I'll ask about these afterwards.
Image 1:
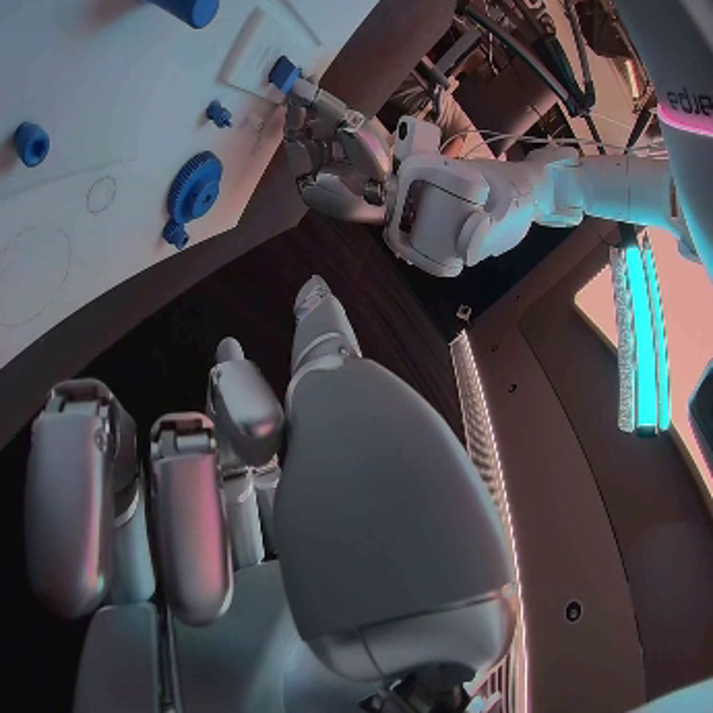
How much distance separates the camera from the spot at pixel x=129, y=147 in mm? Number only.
119
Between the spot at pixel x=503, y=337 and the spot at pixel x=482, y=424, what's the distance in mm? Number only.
818
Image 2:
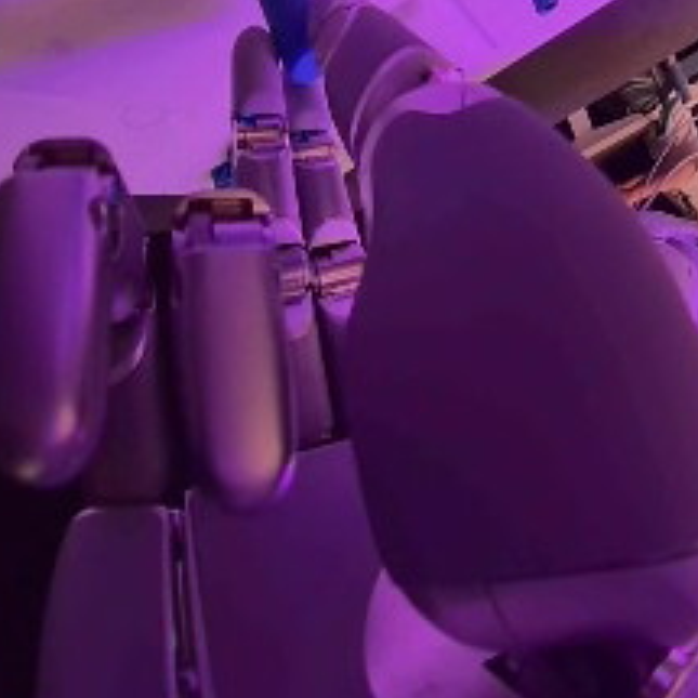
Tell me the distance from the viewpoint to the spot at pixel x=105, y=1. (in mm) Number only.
115
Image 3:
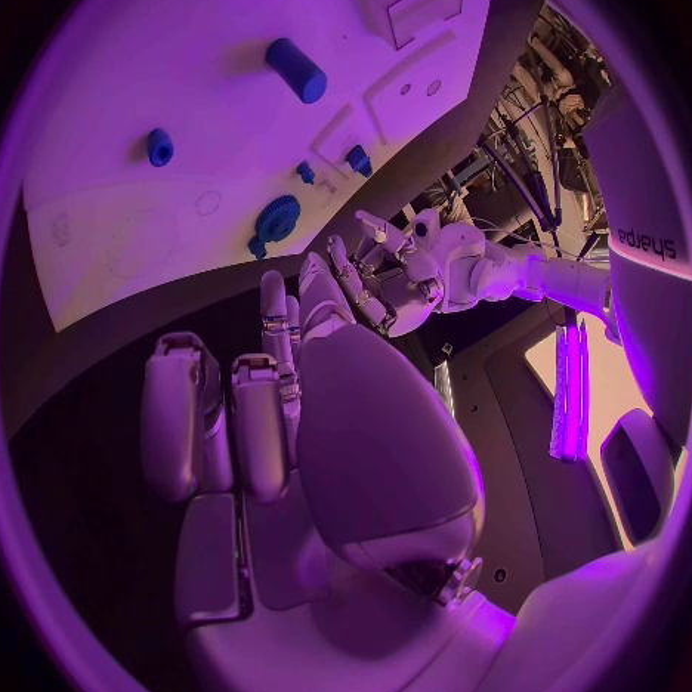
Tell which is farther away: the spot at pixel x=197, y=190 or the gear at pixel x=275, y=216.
gear at pixel x=275, y=216
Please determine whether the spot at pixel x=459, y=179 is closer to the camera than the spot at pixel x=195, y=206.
No.
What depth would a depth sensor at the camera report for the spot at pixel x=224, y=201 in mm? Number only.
141
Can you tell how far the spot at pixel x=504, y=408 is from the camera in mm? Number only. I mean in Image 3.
1736
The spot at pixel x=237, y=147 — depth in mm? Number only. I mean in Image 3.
106
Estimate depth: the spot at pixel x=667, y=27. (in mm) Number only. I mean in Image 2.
362
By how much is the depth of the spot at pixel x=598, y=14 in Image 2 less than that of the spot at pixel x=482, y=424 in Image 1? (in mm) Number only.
1834
